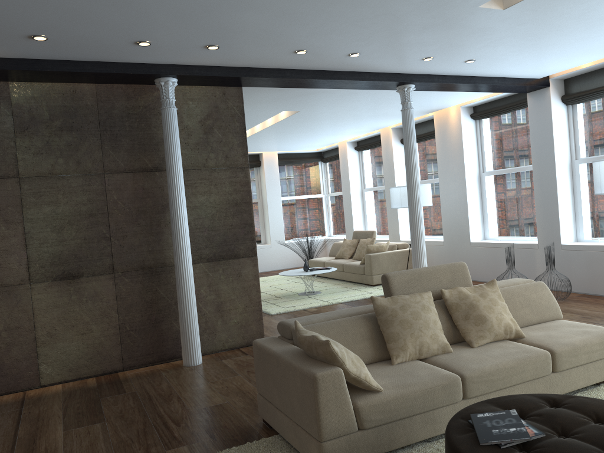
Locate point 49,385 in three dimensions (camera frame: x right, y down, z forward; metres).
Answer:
(-2.42, 1.52, 5.01)

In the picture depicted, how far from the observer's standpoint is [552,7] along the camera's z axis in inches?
175

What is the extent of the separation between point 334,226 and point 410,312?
1045 cm

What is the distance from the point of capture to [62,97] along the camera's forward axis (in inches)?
200

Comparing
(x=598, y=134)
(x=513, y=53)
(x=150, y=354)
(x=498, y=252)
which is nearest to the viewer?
(x=150, y=354)

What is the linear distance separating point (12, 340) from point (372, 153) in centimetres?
891

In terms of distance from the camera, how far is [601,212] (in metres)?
7.14

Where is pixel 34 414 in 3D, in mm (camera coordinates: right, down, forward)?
(-2176, 1533, 4256)

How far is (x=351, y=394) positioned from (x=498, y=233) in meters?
6.64

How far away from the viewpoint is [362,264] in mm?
9599

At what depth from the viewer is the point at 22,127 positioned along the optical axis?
16.2ft

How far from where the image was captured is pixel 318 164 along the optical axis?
14.3 meters

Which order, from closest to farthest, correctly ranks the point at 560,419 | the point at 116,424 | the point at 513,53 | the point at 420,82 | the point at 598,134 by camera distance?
the point at 560,419, the point at 116,424, the point at 513,53, the point at 420,82, the point at 598,134

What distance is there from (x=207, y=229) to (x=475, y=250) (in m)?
5.15

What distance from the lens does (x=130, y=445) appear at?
351 centimetres

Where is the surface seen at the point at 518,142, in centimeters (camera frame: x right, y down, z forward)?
(346, -134, 835)

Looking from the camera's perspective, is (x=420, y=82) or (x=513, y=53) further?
(x=420, y=82)

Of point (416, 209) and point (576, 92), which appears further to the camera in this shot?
point (576, 92)

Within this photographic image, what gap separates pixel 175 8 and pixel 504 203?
21.7ft

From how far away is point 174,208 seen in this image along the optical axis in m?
5.24

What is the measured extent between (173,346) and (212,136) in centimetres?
228

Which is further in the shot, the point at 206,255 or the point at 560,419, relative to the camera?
the point at 206,255

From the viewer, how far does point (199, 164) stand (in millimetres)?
5640
